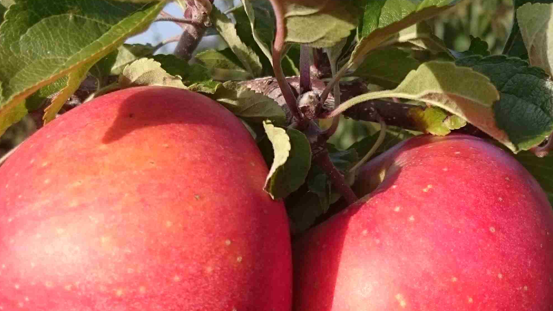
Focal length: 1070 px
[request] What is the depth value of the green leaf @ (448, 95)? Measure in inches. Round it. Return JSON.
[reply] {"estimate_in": 10}
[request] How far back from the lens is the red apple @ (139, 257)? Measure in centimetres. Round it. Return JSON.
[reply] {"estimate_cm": 25}
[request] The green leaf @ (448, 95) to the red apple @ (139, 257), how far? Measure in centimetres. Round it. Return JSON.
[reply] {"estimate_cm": 8}
